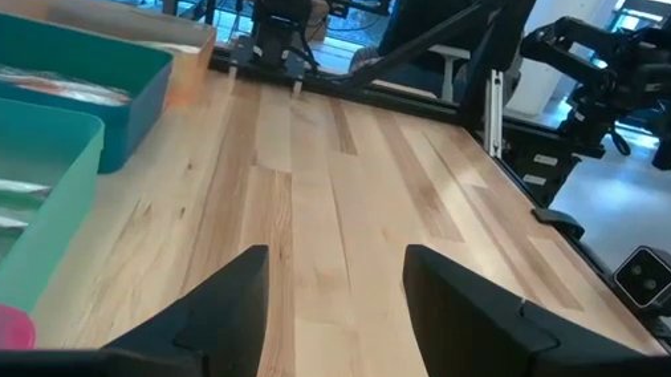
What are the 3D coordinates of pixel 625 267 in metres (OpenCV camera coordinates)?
(0.276, 0.075, 0.427)

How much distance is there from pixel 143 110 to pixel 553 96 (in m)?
4.765

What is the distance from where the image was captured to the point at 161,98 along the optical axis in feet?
1.525

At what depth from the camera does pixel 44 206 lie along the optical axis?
21.7cm

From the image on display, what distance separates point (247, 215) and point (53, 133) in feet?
0.536

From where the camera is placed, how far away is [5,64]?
0.463 metres

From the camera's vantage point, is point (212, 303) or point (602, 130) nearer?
point (212, 303)

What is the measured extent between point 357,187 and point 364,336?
20.6 centimetres

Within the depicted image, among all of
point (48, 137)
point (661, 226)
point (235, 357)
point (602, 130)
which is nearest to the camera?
point (235, 357)

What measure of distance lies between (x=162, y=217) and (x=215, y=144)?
0.148 meters

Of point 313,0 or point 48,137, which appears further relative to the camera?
point 313,0

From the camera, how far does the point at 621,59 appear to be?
0.760 meters

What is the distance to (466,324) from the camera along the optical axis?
77 millimetres

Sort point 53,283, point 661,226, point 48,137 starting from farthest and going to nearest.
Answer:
point 661,226, point 48,137, point 53,283

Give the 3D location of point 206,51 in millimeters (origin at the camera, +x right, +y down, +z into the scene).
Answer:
(-184, -195, 599)

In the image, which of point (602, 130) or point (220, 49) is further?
point (602, 130)

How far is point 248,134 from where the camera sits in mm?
511

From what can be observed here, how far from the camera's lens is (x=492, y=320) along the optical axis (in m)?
0.069

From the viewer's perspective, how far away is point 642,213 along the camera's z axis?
3079mm

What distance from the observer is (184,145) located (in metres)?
0.449

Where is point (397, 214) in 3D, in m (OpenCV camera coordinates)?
(0.063, 0.027, 0.450)

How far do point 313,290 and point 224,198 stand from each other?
0.126 meters

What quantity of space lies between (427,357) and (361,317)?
0.734 feet
